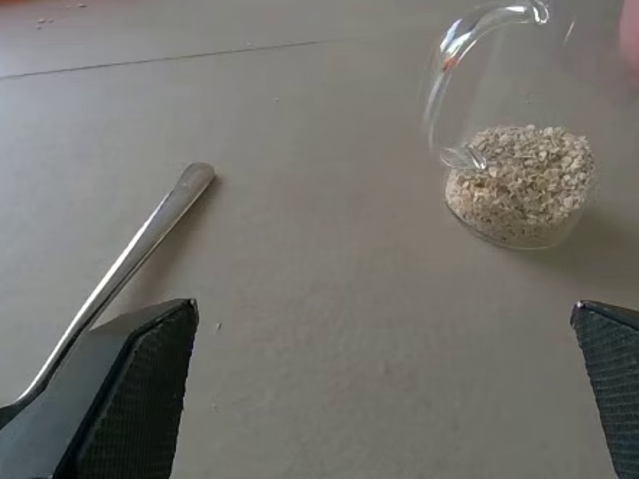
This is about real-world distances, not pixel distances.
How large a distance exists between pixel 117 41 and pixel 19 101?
0.07 m

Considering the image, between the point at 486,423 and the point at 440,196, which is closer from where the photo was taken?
the point at 486,423

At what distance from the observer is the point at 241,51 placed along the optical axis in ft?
1.03

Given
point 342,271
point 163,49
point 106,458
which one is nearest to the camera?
point 106,458

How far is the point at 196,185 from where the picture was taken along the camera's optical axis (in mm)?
228

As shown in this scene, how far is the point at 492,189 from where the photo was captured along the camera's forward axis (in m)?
0.25

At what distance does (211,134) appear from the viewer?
254 mm

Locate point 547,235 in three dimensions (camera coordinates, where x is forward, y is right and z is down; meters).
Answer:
(0.236, 0.095, -0.001)

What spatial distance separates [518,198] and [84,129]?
0.19m

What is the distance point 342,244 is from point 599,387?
0.13 meters

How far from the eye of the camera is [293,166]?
247 mm

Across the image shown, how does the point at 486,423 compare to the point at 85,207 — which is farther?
the point at 85,207

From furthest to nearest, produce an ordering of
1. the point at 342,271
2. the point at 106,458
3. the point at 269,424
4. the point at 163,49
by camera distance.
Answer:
1. the point at 163,49
2. the point at 342,271
3. the point at 269,424
4. the point at 106,458

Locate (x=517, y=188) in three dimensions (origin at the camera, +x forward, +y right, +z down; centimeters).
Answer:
(24.5, 8.5, -2.2)

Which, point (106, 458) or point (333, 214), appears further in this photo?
point (333, 214)

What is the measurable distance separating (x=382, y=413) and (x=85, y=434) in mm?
123

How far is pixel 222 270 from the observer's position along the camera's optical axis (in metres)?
0.20

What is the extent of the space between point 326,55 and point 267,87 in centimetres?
5.1

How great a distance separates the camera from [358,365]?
18.1 cm

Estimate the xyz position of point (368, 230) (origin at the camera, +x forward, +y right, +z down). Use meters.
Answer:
(0.226, 0.020, -0.003)

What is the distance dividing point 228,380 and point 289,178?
100mm

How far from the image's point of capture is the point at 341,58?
1.054 ft

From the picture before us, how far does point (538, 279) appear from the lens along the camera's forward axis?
0.22 meters
